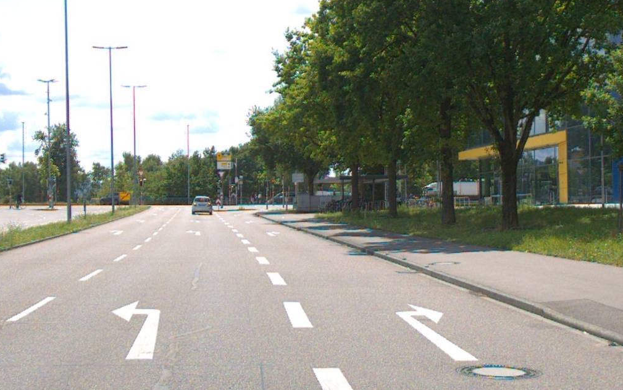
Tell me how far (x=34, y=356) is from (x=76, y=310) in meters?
4.01

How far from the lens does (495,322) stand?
12.9 metres

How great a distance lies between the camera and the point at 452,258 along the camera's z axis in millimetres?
24197

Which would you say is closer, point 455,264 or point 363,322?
point 363,322

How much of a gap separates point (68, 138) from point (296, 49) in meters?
18.9

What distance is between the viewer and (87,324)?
12391 mm

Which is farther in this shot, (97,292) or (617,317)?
(97,292)

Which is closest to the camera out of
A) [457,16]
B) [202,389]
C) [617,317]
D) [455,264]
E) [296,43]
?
[202,389]

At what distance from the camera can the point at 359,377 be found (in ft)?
28.1

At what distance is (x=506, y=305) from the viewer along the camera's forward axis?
1506cm

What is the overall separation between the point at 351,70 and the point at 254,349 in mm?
33175

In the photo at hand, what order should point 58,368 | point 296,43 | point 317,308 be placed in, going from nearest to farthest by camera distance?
point 58,368 < point 317,308 < point 296,43

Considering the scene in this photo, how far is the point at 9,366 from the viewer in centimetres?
914

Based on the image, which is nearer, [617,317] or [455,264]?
[617,317]

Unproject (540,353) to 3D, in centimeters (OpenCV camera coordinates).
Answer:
(236, 155, 1020)

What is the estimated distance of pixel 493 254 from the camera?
2427 cm

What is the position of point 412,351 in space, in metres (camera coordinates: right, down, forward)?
(1.04, 1.54, 10.29)

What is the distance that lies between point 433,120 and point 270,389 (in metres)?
33.9

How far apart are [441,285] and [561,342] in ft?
25.3

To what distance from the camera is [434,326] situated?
1244 cm

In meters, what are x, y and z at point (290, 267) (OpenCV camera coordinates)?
(-0.47, 1.59, 22.83)

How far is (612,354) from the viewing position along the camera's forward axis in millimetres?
10179

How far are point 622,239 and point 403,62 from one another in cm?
1541
